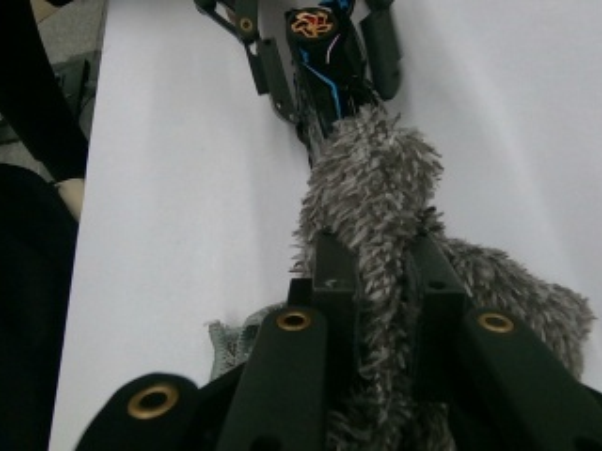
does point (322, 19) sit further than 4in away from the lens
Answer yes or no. yes
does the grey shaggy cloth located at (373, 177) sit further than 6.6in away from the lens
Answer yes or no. no
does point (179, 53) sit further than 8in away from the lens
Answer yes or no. yes
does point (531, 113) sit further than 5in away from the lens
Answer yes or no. yes
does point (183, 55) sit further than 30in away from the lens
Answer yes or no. no
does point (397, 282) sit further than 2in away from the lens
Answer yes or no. yes
